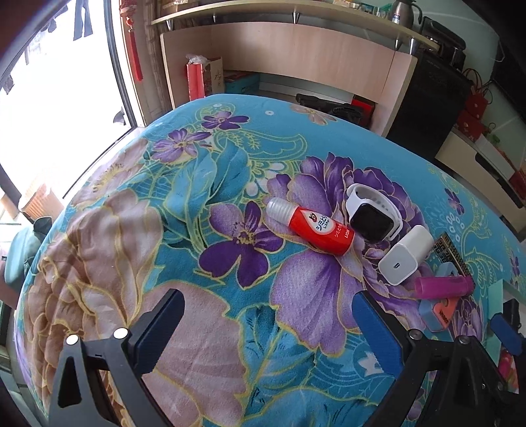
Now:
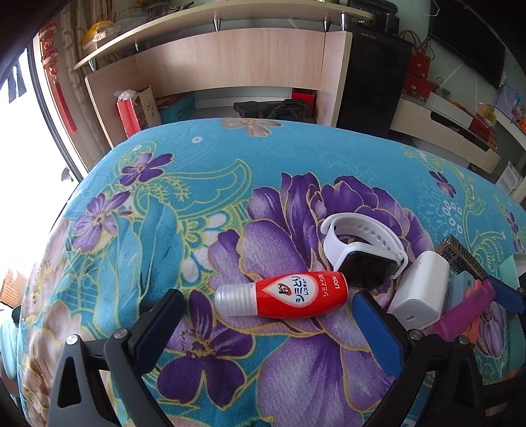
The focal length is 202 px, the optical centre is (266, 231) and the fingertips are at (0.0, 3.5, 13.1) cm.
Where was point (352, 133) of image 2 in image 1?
[394, 144]
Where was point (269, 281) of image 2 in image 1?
[305, 209]
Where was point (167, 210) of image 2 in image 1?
[241, 151]
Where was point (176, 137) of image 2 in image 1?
[251, 106]
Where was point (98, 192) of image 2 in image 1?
[180, 127]
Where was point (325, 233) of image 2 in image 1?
[349, 194]
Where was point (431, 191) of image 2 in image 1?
[440, 201]
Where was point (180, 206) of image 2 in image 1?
[252, 151]
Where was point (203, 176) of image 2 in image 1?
[271, 138]
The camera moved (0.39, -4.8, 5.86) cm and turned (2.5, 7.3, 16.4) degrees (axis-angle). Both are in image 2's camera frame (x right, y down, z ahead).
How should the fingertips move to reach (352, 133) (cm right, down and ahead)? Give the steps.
In image 1: (394, 144)
Lens distortion: too large to triangulate
Estimated depth ≈ 23.6 cm
Right of the camera ≈ 11.8 cm
Down from the camera ≈ -13.5 cm
Offset = (right, down, depth) - fingertips = (11.8, -13.5, 23.6) - (0.0, 3.5, 13.1) = (11.8, -17.0, 10.5) cm
Is that point where the fingertips would close? no
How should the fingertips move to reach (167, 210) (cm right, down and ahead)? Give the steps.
In image 1: (241, 151)
Lens distortion: too large to triangulate
Estimated depth ≈ 15.4 cm
Right of the camera ≈ -8.3 cm
Down from the camera ≈ -1.8 cm
Offset = (right, down, depth) - fingertips = (-8.3, -1.8, 15.4) - (0.0, 3.5, 13.1) = (-8.3, -5.3, 2.3) cm
Is that point where the fingertips would close? no
